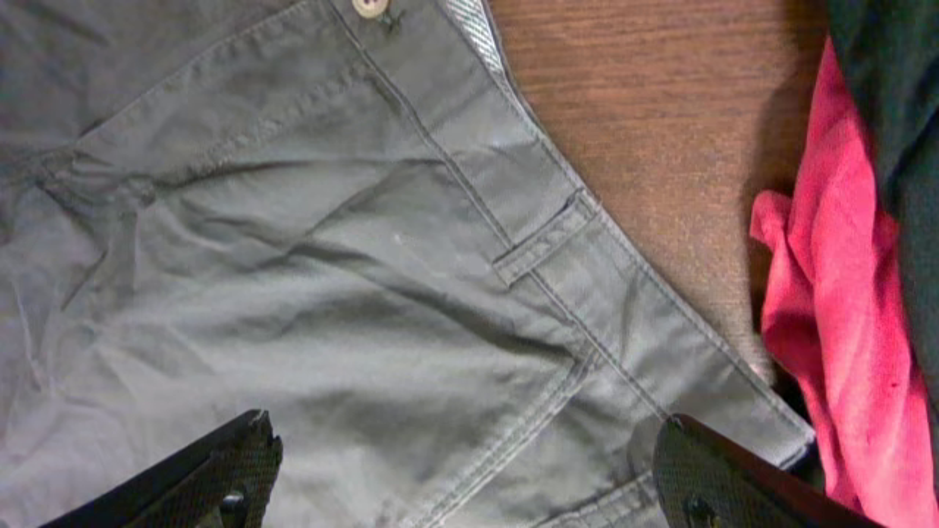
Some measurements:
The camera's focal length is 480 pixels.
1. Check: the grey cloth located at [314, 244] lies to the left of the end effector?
Yes
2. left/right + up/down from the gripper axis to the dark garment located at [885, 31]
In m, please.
Right by 0.133 m / up by 0.076 m
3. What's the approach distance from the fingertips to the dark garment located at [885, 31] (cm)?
9.6 cm
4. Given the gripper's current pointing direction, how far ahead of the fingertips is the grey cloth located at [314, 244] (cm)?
12.8 cm
